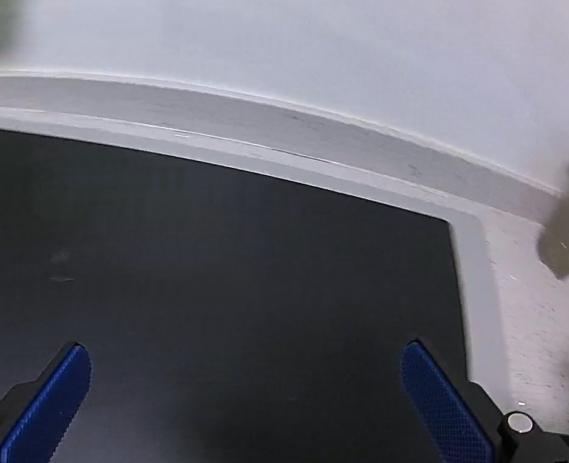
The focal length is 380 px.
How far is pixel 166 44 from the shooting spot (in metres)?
0.364

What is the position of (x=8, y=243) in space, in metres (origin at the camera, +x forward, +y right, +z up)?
(0.290, -0.265, -0.011)

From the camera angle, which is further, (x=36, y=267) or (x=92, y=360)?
(x=36, y=267)

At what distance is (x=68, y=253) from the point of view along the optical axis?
0.300m

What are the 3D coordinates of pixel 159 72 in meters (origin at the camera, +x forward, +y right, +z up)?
(0.391, -0.142, 0.188)

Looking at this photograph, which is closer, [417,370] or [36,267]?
[417,370]

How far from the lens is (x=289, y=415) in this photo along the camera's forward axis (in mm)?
253

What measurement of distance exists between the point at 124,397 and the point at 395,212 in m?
0.332

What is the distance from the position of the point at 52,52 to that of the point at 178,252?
320 millimetres

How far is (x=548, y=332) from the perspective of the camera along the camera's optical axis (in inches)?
13.57

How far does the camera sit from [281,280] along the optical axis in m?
0.328

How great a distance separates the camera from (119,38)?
358 millimetres

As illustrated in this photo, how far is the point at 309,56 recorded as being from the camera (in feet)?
1.192

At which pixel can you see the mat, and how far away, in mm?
[182,272], 314 mm

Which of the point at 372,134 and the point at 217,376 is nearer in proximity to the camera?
the point at 217,376

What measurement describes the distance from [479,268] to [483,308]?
0.052m

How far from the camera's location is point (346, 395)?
0.890ft

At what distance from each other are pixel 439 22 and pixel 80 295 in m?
0.424
